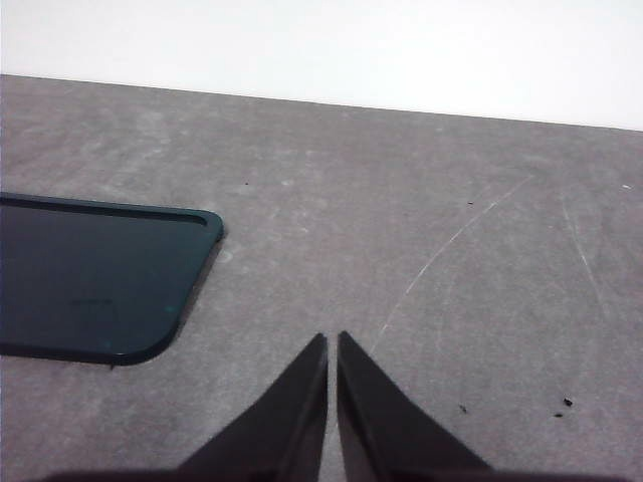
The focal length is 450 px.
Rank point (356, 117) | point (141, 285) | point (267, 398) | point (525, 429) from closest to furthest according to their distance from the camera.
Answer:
1. point (267, 398)
2. point (525, 429)
3. point (141, 285)
4. point (356, 117)

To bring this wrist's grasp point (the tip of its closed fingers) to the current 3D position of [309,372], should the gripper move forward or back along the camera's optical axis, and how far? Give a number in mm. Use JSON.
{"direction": "back", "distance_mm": 26}

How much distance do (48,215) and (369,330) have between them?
276mm

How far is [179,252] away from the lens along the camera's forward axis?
1.116 ft

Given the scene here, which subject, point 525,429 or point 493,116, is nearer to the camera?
point 525,429

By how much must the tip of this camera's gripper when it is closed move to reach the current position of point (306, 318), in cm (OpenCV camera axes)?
(-1.6, 2.2, 17.3)

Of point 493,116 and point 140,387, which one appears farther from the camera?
point 493,116

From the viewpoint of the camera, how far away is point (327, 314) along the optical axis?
301mm

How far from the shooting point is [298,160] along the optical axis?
0.509 meters

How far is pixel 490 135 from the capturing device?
630 mm

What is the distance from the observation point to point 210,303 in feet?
0.989

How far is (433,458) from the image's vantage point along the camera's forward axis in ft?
0.224

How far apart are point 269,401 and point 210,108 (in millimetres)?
601

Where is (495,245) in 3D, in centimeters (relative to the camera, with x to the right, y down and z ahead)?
(14.3, 0.5, 39.1)

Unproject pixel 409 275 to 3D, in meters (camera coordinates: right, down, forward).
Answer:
(0.061, 0.027, 0.345)

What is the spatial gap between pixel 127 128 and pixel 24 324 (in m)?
0.340

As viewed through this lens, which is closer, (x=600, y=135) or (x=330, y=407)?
(x=330, y=407)

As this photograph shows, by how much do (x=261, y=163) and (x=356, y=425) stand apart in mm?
431

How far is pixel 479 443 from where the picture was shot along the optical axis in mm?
230

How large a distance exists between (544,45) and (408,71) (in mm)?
184

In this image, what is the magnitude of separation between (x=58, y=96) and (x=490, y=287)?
1.993 ft

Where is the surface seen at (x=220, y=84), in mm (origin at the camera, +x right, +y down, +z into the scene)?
(-162, -230, 675)

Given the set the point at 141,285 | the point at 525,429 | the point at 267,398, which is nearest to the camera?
the point at 267,398

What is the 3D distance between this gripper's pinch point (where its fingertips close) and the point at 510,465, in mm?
154

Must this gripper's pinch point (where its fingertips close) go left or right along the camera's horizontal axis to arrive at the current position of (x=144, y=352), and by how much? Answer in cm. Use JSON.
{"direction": "left", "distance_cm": 10.6}

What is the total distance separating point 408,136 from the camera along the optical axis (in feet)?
1.971

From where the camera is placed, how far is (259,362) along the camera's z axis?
263 mm
